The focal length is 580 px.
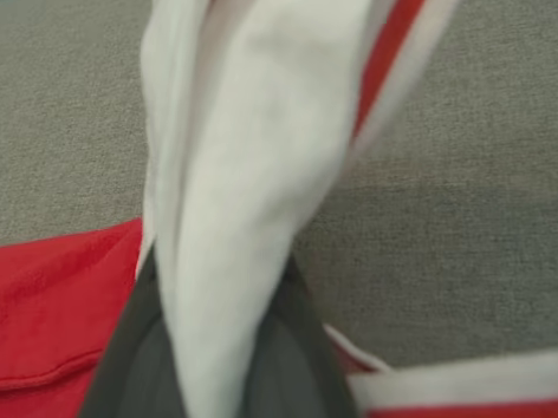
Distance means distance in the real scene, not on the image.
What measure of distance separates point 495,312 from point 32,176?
20.0cm

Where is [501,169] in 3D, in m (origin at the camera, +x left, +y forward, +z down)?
(-0.071, 0.197, -0.013)

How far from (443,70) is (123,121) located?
140 millimetres

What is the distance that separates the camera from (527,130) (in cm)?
20.2

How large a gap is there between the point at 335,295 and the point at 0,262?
13.9 cm

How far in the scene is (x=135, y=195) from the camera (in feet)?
0.77

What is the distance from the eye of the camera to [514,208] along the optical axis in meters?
0.19

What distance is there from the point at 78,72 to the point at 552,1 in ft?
0.73

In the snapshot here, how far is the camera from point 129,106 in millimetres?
267

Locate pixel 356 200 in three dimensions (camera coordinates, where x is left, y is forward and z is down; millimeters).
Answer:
(-26, 206, -3)

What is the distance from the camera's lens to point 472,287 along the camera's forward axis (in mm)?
181

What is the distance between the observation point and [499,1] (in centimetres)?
23.6

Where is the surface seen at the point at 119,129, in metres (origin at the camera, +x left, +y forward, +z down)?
(0.073, 0.259, -0.036)

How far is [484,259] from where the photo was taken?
18.4cm

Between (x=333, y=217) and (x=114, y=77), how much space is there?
148 millimetres

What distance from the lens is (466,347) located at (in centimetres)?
17.4

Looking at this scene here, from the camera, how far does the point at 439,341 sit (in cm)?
17.6

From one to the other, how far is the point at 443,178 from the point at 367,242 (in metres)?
0.03
